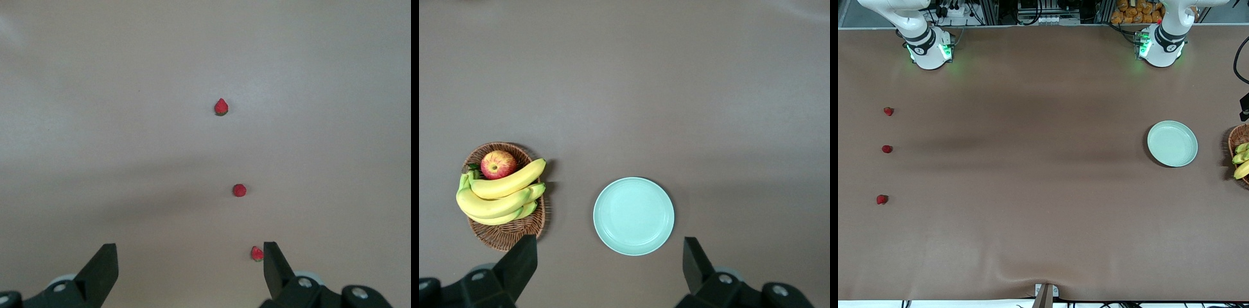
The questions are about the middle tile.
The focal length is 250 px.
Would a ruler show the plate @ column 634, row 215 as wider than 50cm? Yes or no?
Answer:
No.
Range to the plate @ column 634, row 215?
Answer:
62.8cm.
